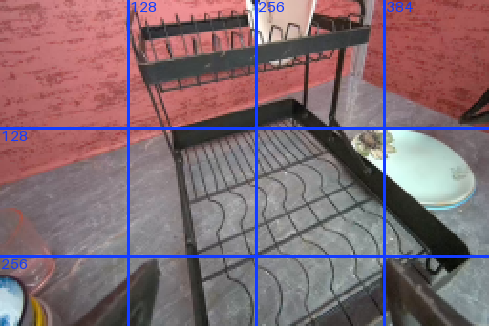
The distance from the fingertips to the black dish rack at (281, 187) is 295 mm.
